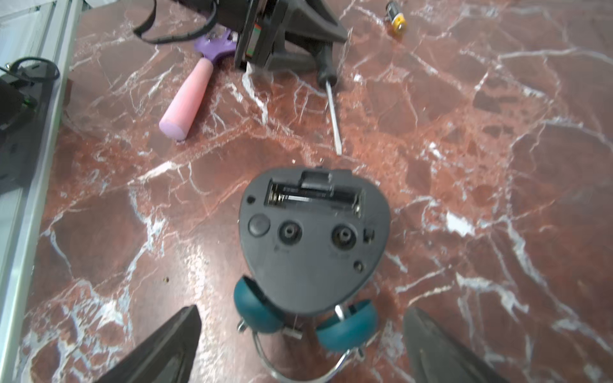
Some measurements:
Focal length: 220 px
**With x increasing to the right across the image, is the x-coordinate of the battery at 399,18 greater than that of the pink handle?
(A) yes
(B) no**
(A) yes

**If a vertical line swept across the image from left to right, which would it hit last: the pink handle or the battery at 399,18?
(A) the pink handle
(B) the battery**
(B) the battery

